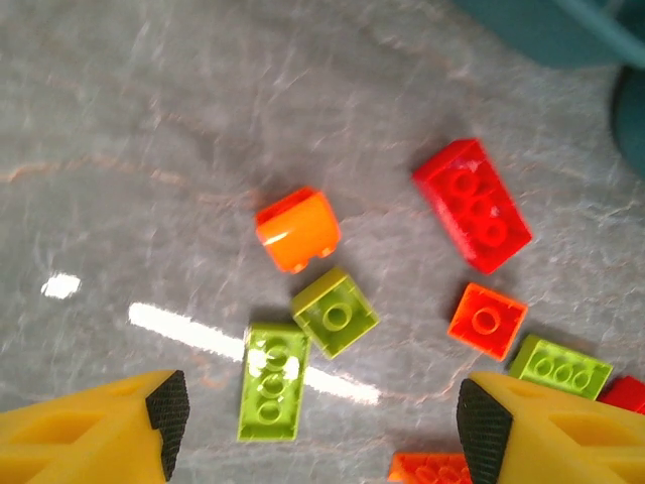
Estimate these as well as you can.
Find which of the rounded orange brick at pixel (299, 230) and the long red brick at pixel (474, 205) lies farther from the camera. Tell me briefly. Answer: Farther: the long red brick
Find which of the surface at (391, 237) and the surface at (101, 435) lies farther from the camera. Tell me briefly. Answer: Farther: the surface at (391, 237)
Find which of the surface at (454, 259) and the surface at (88, 68) lies farther from the camera. Tell me briefly. Answer: Farther: the surface at (454, 259)
Find which of the surface at (120, 278) and the surface at (449, 377) lies farther from the camera. Tell me briefly. Answer: Farther: the surface at (449, 377)
The rounded orange brick at pixel (299, 230) and the long red brick at pixel (474, 205): distance? Use cm. Tell me briefly. Answer: Estimated: 9.2 cm.
Depth reading at the surface at (569, 78)? Use cm. Tell me briefly. Answer: I'd estimate 21.6 cm.
Distance from the surface at (101, 435) to the surface at (449, 377)? Use cm. Tell me briefly. Answer: It comes to 22.3 cm.
